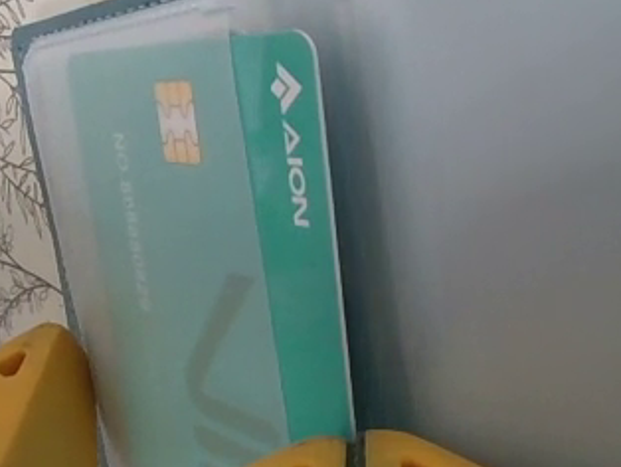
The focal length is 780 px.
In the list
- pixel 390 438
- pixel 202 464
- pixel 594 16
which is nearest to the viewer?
pixel 594 16

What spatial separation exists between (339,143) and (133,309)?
0.169 ft

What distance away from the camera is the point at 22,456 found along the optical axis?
4.72 inches

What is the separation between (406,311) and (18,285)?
119 mm

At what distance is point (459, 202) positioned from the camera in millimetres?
83

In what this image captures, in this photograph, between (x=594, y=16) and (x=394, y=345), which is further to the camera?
(x=394, y=345)

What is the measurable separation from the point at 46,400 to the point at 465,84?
3.51 inches

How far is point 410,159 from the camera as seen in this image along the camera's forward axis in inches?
3.39

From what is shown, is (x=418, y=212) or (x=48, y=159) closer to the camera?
(x=418, y=212)

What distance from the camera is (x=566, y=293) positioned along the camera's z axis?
7.8cm

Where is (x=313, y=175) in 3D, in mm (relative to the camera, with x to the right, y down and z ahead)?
(0, -7, 88)

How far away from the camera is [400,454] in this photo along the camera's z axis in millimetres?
85

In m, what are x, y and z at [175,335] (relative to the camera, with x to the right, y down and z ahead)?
(-0.020, 0.015, 0.118)

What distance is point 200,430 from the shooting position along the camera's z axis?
0.120 meters

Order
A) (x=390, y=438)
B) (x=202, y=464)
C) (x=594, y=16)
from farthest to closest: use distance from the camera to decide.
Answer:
1. (x=202, y=464)
2. (x=390, y=438)
3. (x=594, y=16)

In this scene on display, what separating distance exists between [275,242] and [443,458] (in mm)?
31

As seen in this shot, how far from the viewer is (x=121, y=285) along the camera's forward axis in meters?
0.128

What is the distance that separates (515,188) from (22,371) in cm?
9.1

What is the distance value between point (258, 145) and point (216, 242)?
0.058 ft

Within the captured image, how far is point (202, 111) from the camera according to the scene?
96 millimetres

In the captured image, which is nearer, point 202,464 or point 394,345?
point 394,345

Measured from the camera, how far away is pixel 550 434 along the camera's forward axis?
8.4 centimetres

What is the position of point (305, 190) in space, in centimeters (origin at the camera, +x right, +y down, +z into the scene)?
(0.0, -0.5, 8.9)
